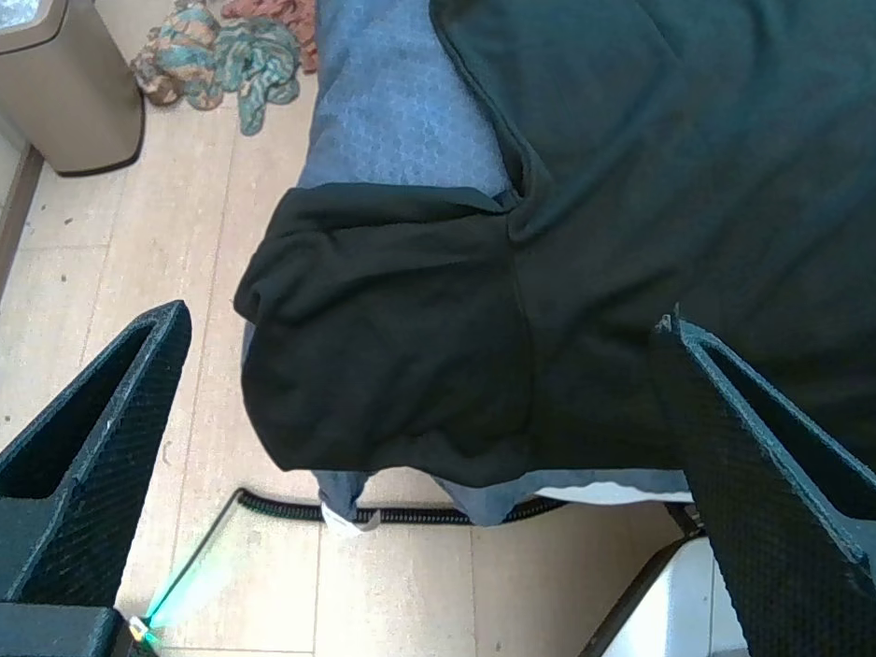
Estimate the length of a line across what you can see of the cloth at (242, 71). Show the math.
True size ≈ 31.4 cm
Opposite edges: (148, 39), (298, 91)
Apparent size = √((298 - 148)² + (91 - 39)²) = 159 px
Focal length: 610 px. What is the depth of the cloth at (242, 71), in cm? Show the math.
Depth = focal length · true size / apparent size = 610 · 31.4 / 159 = 120.5 cm
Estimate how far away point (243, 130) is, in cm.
116.4
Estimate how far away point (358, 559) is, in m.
0.861
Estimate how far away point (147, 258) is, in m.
1.072
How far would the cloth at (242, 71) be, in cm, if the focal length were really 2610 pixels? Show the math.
Depth = focal length · true size / apparent size = 2610 · 31.4 / 159 = 515.4 cm
